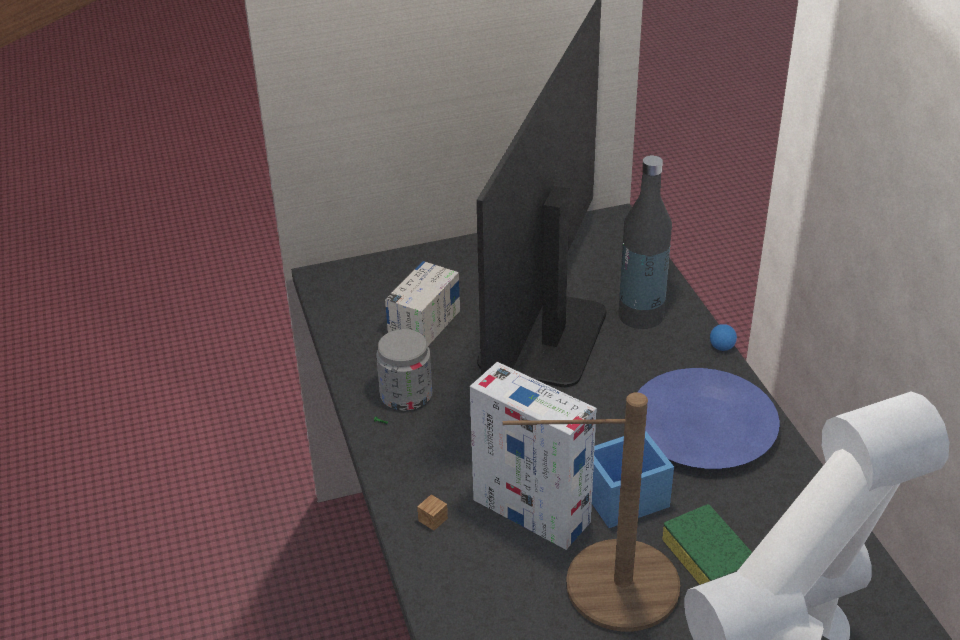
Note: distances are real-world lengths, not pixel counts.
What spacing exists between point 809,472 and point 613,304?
0.47 metres

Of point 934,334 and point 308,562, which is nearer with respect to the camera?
point 934,334

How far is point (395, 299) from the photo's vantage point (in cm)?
204.3

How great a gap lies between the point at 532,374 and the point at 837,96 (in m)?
0.74

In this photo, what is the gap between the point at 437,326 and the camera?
6.846 feet

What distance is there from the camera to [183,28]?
443.5cm

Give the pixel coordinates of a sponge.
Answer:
(705, 544)

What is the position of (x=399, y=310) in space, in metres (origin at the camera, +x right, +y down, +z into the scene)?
(-0.130, -0.015, 2.043)

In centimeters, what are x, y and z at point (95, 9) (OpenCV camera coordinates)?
(-138.5, -111.9, 457.2)

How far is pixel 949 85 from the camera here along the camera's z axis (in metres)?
1.88

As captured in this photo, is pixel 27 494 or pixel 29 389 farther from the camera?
pixel 29 389

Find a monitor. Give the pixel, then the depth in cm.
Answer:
(540, 225), 190.3 cm

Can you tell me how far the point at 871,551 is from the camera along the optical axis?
5.638 ft

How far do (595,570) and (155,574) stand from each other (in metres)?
1.16

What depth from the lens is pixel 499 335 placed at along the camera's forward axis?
1783mm

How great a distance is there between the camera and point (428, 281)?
2.08 m

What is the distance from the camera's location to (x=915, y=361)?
212.4cm

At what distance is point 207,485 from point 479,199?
4.465ft

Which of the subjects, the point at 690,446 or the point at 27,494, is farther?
the point at 27,494
